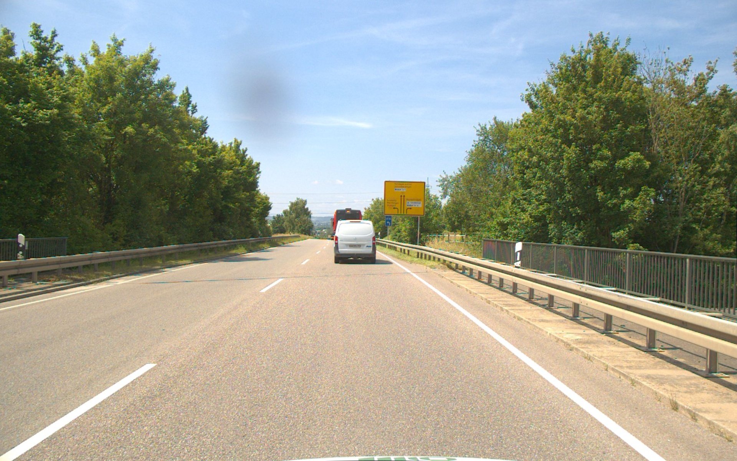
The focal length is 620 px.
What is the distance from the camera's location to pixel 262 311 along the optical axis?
1134 centimetres

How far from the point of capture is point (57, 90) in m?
20.7

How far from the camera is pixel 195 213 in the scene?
46953mm

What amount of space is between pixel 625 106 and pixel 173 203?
1059 inches

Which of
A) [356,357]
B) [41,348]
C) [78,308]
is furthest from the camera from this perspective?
[78,308]

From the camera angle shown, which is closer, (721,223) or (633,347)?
(633,347)

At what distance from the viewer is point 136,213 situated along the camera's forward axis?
1172 inches

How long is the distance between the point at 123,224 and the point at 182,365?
2344 centimetres

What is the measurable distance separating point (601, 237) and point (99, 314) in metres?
17.9

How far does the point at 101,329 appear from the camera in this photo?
934 centimetres

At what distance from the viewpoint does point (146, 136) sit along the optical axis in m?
29.5

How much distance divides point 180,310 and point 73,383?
5543 mm

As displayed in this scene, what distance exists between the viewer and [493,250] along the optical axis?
1031 inches

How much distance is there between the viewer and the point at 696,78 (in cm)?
2580

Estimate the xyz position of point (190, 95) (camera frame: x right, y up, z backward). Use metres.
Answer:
(-12.43, 8.44, -41.92)

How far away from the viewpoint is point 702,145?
80.6 feet

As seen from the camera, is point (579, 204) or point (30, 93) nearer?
point (30, 93)

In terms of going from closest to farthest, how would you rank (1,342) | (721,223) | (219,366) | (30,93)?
(219,366) < (1,342) < (30,93) < (721,223)

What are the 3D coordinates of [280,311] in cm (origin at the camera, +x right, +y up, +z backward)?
(-174, -150, -1148)

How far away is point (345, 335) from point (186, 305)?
4746mm

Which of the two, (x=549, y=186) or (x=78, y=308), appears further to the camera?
(x=549, y=186)

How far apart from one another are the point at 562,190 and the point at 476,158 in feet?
51.0

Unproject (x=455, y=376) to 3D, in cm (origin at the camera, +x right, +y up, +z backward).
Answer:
(84, -148, -645)
